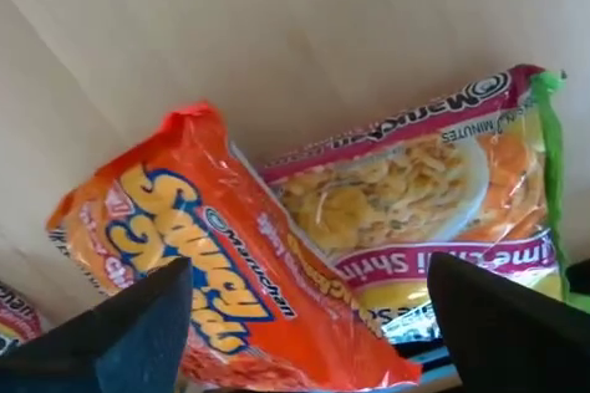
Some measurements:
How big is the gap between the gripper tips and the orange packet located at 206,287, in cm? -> I'd put it at 5.8 cm.
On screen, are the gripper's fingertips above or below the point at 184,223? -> In the photo, the gripper's fingertips are below the point at 184,223.
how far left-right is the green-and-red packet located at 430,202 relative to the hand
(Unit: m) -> My estimate is 0.047 m to the right.
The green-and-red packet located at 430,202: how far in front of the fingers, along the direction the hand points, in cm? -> About 4.2 cm along the axis.
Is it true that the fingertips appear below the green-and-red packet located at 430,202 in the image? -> Yes.
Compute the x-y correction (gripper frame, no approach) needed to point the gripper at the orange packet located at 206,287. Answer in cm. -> Shift 3.4 cm to the left and 2.6 cm down.
